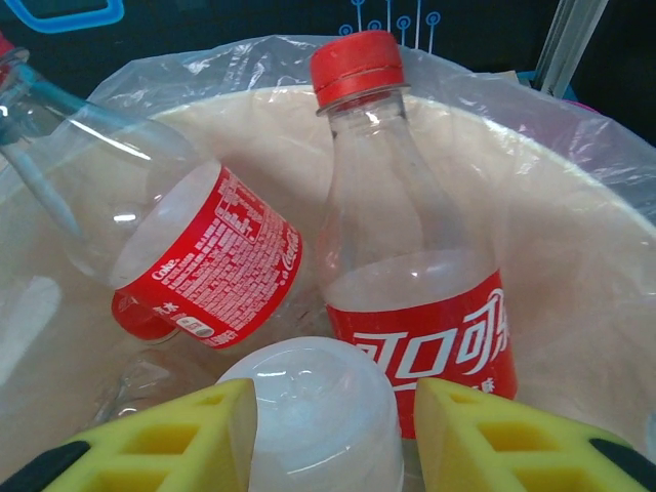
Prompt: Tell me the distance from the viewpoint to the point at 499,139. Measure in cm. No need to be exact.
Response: 13 cm

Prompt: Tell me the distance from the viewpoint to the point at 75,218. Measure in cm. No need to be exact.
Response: 14 cm

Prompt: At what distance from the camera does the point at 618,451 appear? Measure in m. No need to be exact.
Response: 0.06 m

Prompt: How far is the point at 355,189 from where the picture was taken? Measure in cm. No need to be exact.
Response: 13 cm

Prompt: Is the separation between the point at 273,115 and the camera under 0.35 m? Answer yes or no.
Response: Yes

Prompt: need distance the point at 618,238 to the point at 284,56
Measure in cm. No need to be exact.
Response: 12 cm

